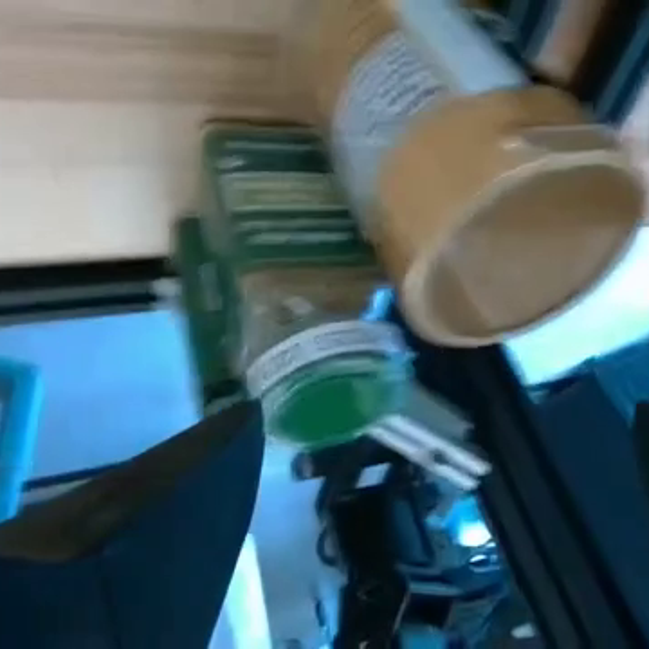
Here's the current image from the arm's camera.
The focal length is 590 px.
### The green-lidded jar at (309, 343) sideways from the fingers: how far in m? Round it.
left by 0.03

### How far to go forward till I'm level with the green-lidded jar at (309, 343) in m? Round it. Number only.
0.04

### How far is the loose tan-lidded jar at (496, 199) from where the picture was taken in m? Round it. Number only.
0.11

### On the wrist camera, does the arm need to shift up or down to be pointed dead at the loose tan-lidded jar at (496, 199)?
up

